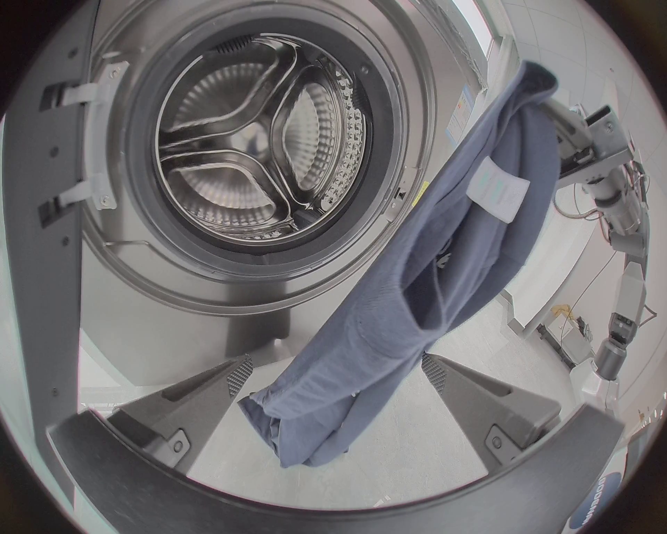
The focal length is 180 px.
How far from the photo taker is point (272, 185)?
43.3 centimetres

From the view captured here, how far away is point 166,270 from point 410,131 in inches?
14.40

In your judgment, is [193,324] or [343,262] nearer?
[193,324]

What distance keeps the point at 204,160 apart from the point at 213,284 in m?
0.313

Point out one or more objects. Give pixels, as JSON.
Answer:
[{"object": "white label", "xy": [496, 192]}]

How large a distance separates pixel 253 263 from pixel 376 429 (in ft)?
1.592

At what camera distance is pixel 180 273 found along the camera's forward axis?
0.558ft

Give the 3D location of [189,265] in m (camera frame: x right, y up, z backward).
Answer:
(-0.162, 0.001, -0.171)

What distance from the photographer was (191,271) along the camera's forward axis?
0.177m

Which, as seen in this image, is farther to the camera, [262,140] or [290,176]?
[290,176]

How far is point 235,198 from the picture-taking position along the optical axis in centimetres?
40.7

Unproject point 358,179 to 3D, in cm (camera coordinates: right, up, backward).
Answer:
(4.4, 14.8, -28.8)

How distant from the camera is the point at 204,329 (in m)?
0.227

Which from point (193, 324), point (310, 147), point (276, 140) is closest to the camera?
point (193, 324)

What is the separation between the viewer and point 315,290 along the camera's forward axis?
313 millimetres

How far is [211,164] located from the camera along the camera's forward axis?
326 mm

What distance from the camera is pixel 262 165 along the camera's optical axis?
0.379 meters

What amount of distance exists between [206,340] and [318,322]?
22.6cm
